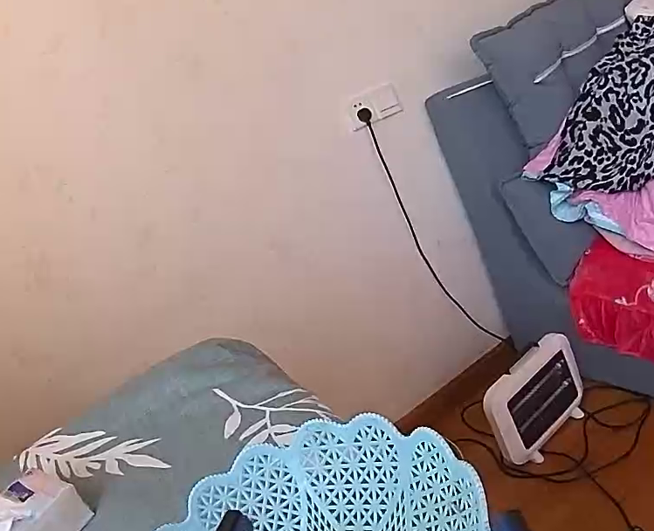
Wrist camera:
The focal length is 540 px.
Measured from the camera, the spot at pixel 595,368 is 4 feet away.
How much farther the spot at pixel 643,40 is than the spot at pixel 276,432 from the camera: 3 feet.
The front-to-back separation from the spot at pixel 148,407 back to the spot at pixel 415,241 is 3 feet.
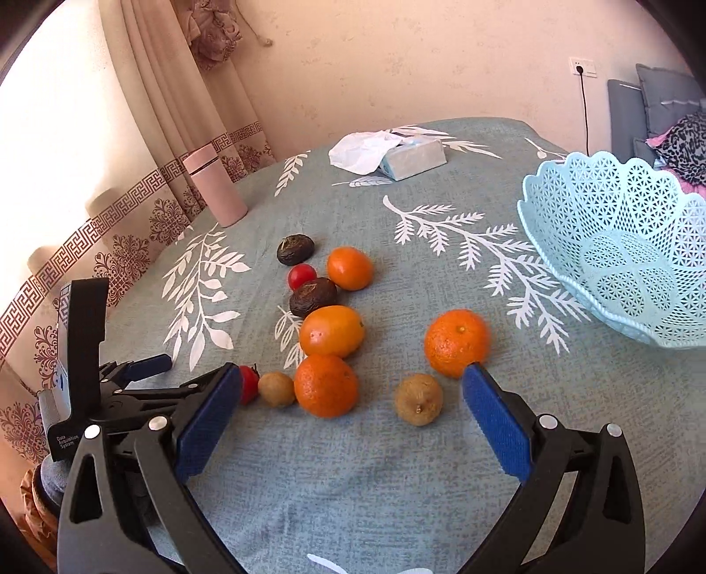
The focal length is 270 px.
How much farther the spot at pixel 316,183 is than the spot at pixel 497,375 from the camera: 1 foot.
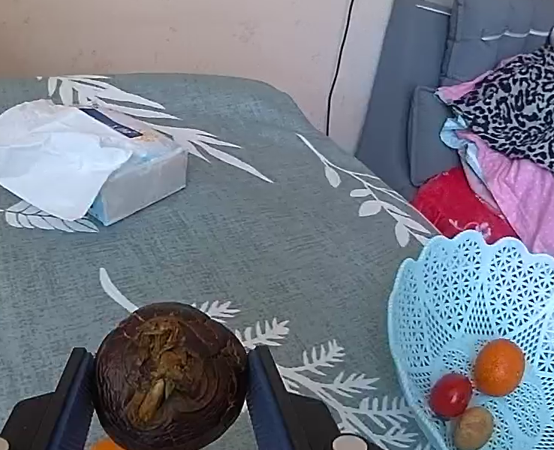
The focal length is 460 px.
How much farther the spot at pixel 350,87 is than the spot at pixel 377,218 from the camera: 4 feet.
